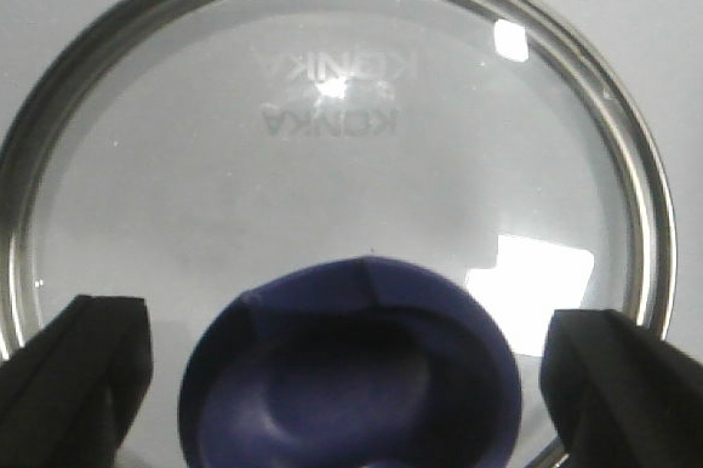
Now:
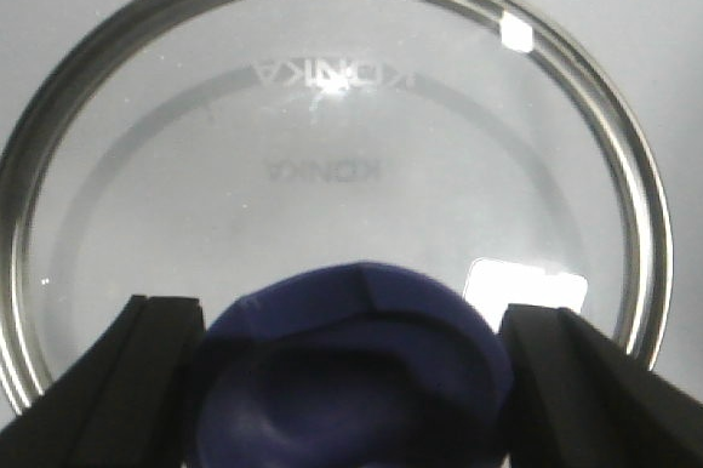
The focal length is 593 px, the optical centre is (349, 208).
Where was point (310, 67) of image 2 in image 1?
moved
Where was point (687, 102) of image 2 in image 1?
out of view
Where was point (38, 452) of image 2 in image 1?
on the gripper
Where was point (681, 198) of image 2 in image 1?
out of view
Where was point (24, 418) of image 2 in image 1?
on the gripper
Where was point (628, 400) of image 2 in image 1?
on the gripper
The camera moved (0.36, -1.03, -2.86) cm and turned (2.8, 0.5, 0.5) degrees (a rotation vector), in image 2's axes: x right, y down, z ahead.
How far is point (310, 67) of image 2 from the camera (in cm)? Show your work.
In image 1: it moved, so can't triangulate
Depth ≈ 17.3 cm
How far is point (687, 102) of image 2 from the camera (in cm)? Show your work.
In image 1: out of view, so can't triangulate
Depth ≈ 18.2 cm
